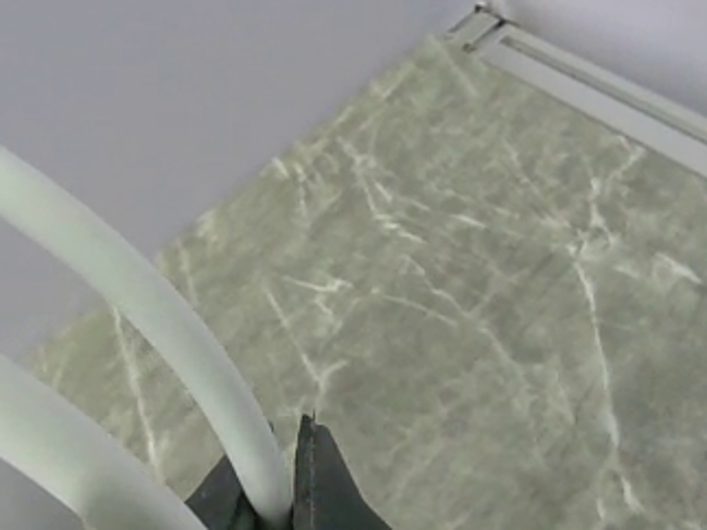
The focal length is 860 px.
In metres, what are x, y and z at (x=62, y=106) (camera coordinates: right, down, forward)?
(-0.191, -0.104, 0.566)

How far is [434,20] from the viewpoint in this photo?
713mm

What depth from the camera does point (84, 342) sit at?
24.70 inches

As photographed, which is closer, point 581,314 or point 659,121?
point 581,314

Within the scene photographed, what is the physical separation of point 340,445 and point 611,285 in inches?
7.29

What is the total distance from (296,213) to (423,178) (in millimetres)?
96

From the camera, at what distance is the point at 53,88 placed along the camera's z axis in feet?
1.832

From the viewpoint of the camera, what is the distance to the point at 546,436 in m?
0.468

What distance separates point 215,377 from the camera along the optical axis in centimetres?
10.0

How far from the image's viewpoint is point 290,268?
23.87 inches

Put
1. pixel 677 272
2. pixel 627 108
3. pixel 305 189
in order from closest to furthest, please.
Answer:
pixel 677 272 → pixel 627 108 → pixel 305 189

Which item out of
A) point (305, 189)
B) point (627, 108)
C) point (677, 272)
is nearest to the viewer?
point (677, 272)

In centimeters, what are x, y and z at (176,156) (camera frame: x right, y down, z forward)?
(-13.1, -7.9, 63.6)

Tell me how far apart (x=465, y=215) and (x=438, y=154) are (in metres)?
0.065

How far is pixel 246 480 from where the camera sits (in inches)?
4.31

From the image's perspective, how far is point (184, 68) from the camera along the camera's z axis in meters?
0.606

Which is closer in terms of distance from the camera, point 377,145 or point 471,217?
point 471,217

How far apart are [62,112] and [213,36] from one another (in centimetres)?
11.7

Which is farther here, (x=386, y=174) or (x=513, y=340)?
(x=386, y=174)

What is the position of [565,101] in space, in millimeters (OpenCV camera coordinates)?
(147, -112, 616)

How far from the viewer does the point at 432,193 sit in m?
0.605

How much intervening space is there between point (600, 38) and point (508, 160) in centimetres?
13.8

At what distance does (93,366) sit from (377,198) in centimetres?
23.8
